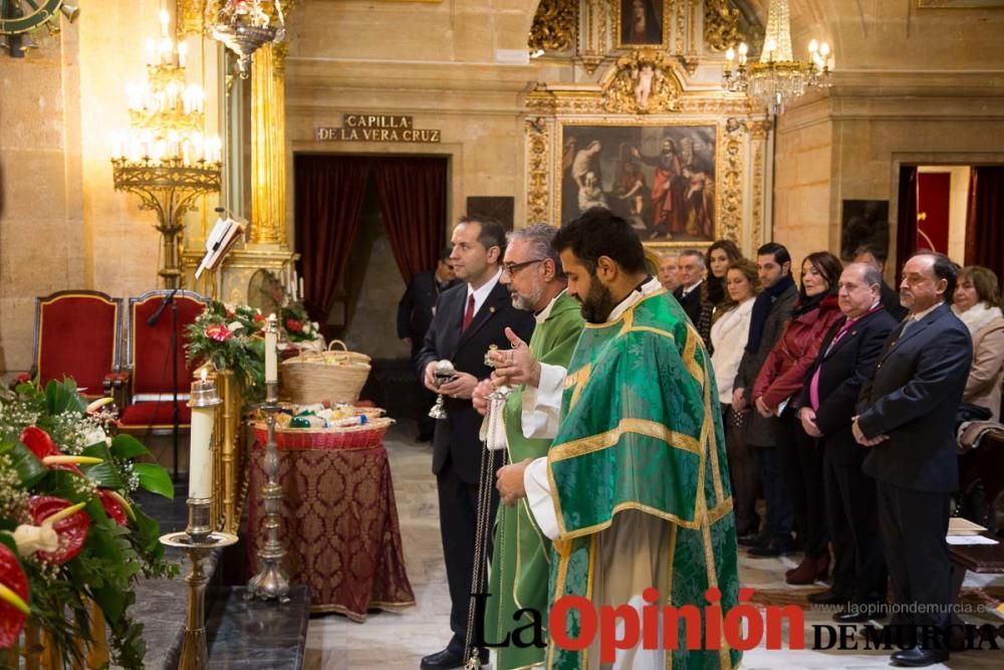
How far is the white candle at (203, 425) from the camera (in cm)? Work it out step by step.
Edges: (204, 367), (204, 498)
Physical size ≈ 29.5 cm
Apparent size = 498 − 367 = 131 px
Focal length ≈ 1150 px
Distance from the camera = focal length × physical size / apparent size = 1150 × 29.5 / 131 = 259.0 cm
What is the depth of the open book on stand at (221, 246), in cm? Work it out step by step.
Edges: (234, 217), (198, 280)
Physical size ≈ 36.7 cm
Apparent size = √((234 − 198)² + (280 − 217)²) = 73 px
Distance from the camera = focal length × physical size / apparent size = 1150 × 36.7 / 73 = 578.2 cm
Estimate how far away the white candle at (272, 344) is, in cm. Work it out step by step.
Edges: (271, 313), (270, 384)
Physical size ≈ 28.3 cm
Apparent size = √((271 − 270)² + (384 − 313)²) = 71 px
Distance from the camera = focal length × physical size / apparent size = 1150 × 28.3 / 71 = 458.4 cm
